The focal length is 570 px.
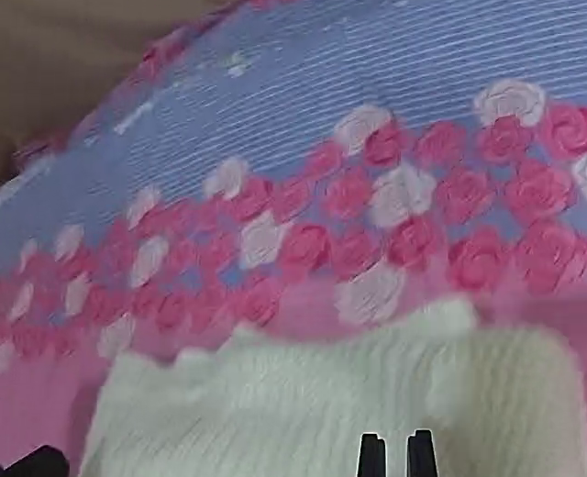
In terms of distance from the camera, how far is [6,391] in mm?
393

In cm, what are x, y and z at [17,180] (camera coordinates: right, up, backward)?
(-31.7, 7.4, -59.1)

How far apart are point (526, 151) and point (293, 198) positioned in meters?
0.12

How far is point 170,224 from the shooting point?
1.144 feet

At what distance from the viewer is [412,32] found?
0.30m

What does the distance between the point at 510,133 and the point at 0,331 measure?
1.408 ft

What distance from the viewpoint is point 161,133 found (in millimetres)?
414

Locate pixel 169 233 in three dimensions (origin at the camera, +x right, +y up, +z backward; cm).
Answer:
(-7.7, 0.4, -34.4)

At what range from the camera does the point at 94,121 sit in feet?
1.66

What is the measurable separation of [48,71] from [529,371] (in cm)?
62.4

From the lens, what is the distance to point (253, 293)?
0.28 m

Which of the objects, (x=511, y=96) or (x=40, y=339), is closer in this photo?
(x=511, y=96)

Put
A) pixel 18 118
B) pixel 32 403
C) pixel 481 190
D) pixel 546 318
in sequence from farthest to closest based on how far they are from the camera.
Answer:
pixel 18 118 → pixel 32 403 → pixel 481 190 → pixel 546 318

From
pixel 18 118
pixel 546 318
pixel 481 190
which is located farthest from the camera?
pixel 18 118

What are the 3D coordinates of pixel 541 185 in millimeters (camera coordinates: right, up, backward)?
(98, 23, -210)

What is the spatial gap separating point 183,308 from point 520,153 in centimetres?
18.8

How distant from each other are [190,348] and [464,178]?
158 mm

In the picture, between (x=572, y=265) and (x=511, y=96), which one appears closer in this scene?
(x=572, y=265)

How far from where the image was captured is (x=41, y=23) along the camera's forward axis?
0.54 m

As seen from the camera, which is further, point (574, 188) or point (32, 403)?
point (32, 403)

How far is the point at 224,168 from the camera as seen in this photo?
34.1 centimetres

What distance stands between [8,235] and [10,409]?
0.704 ft

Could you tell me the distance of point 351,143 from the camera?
0.937 ft
